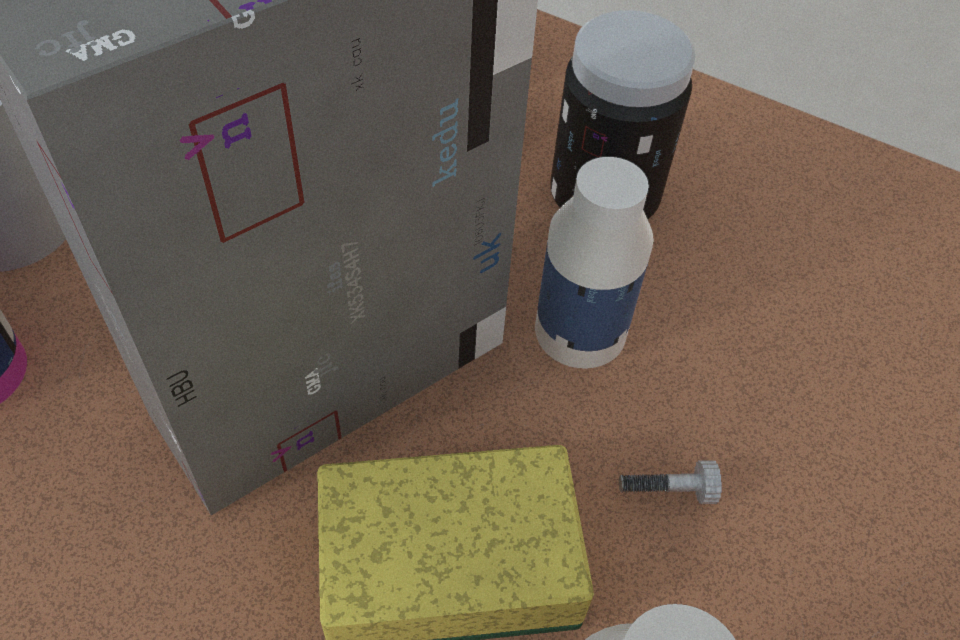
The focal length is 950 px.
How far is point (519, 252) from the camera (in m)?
0.51
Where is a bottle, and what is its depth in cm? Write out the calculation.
Pixel: (594, 265)
Edge pixels: (546, 250), (644, 274)
Size in the image = √((644 − 546)² + (274 − 250)²) = 101 px
Actual size ≈ 4.4 cm
Depth = focal length × actual size ÷ size in the image = 950 × 4.4 ÷ 101 = 41.4 cm
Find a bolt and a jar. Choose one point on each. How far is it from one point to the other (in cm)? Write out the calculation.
Bolt: pixel (695, 482), depth ≈ 42.1 cm
Jar: pixel (623, 99), depth ≈ 44.7 cm
Offset in the image plane ≈ 17.7 cm
Depth offset = 44.7 − 42.1 = 2.6 cm
Total distance = √(offset in the image plane² + depth offset²) = √(17.7² + 2.6²) = 17.9 cm
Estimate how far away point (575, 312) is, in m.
0.44
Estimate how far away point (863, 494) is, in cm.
43.6
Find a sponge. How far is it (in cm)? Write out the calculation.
Pixel: (451, 547)
Edge pixels: (319, 558), (582, 537)
Size in the image = √((582 − 319)² + (558 − 537)²) = 264 px
Actual size ≈ 10.3 cm
Depth = focal length × actual size ÷ size in the image = 950 × 10.3 ÷ 264 = 37.1 cm
